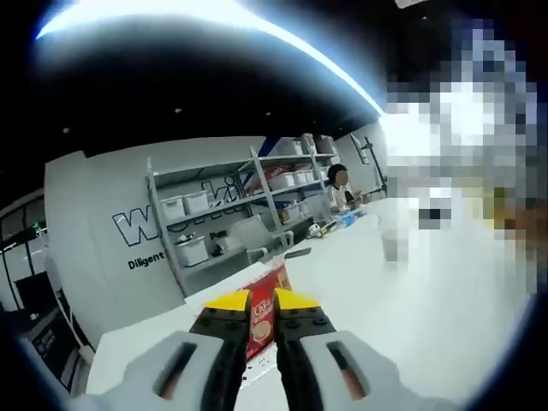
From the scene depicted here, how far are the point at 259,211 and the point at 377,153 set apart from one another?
409.0 cm

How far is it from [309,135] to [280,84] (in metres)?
1.791

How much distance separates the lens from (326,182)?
3797 mm

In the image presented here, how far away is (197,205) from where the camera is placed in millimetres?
1990

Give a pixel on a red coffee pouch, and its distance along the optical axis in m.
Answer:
(264, 307), 0.359 m

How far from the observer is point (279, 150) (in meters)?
3.862

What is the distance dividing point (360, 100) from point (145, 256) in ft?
17.241

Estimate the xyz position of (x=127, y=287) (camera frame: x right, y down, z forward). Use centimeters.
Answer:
(-181.2, 102.9, 162.6)

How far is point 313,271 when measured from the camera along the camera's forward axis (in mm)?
703

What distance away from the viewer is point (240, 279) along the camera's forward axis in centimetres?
39.7

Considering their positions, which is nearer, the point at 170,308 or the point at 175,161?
the point at 170,308

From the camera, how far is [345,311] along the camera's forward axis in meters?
0.371

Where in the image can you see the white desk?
[412,300]

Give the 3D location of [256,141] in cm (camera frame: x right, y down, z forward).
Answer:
(-23.3, -139.1, 363.2)

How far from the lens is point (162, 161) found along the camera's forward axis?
232.0cm

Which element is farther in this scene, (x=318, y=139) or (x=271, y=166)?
(x=318, y=139)

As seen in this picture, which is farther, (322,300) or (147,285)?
(147,285)

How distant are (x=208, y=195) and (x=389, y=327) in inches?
107.64

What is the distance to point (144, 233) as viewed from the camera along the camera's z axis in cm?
197.0
